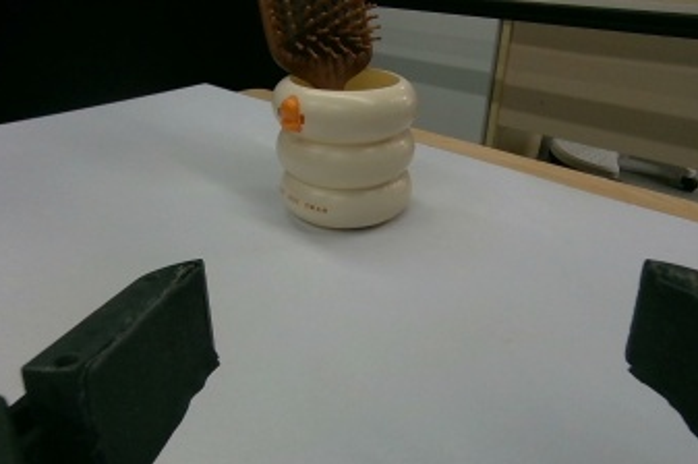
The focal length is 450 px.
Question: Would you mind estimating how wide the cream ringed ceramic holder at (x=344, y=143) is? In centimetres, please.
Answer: 9.6

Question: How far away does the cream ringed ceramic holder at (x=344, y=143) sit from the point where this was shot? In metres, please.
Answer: 0.294

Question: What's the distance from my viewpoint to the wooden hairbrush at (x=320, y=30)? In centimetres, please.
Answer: 30.2

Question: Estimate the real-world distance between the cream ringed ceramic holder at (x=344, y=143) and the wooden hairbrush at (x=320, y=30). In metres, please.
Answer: 0.081

